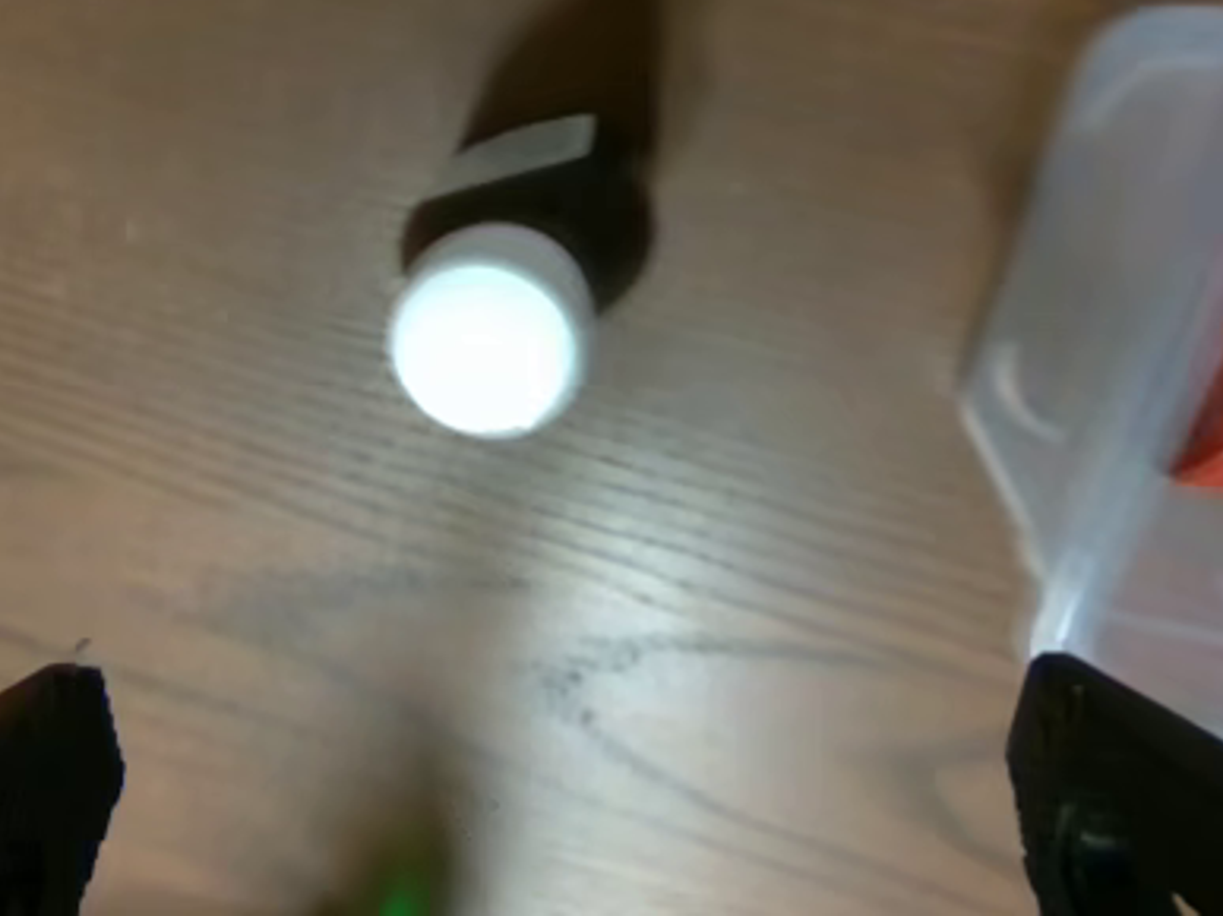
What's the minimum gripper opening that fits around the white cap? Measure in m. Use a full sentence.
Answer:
In reality, the white cap is 0.030 meters wide.
